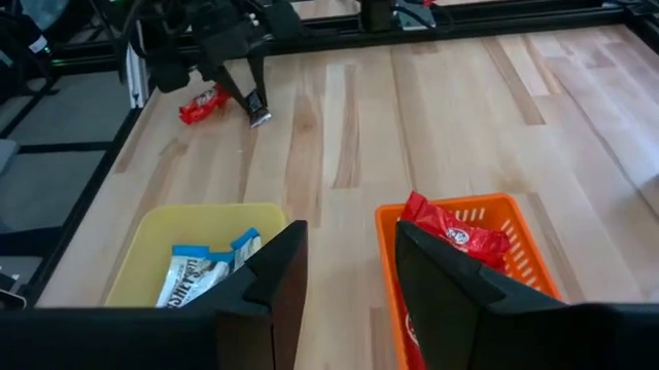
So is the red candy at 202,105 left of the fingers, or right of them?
I'd say left.
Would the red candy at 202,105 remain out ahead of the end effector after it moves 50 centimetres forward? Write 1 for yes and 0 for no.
0
